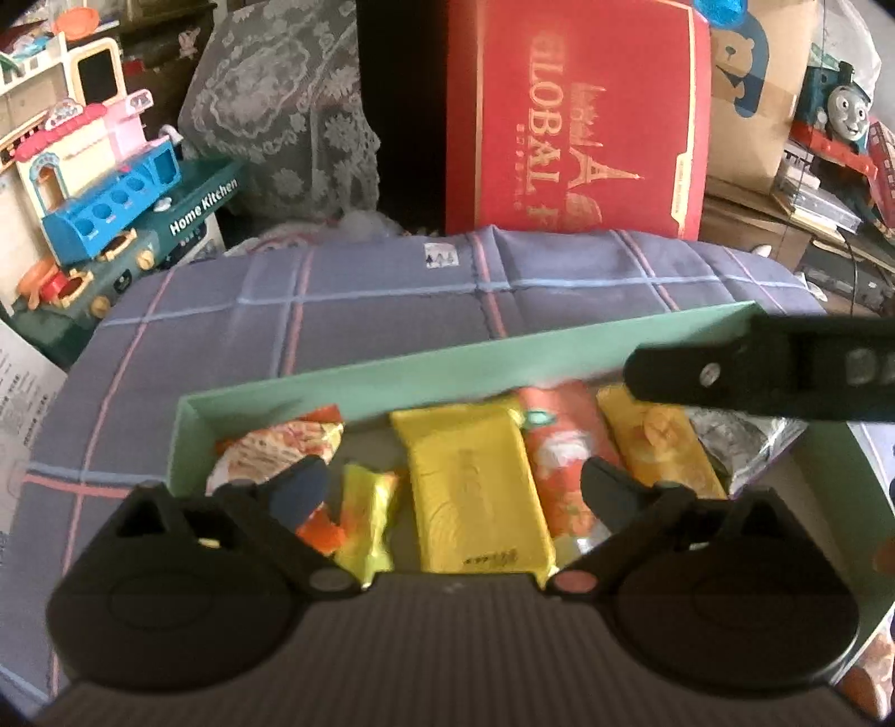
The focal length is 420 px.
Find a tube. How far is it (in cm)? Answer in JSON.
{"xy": [560, 447], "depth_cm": 21.5}
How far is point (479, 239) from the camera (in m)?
0.37
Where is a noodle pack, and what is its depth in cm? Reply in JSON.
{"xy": [269, 453], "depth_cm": 16.4}
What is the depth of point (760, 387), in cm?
7.7
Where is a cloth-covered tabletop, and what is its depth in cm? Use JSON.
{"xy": [392, 291], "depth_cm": 32.5}
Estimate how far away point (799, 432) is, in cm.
19.9
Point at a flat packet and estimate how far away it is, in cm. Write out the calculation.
Location: (476, 486)
Opposite edges: (413, 509), (535, 485)
Span in pixels = √((535 - 413)² + (509 - 485)²) = 124 px
True span ≈ 6.0 cm
Distance = focal length · true span / span in pixels = 420 · 6.0 / 124 = 20.3 cm
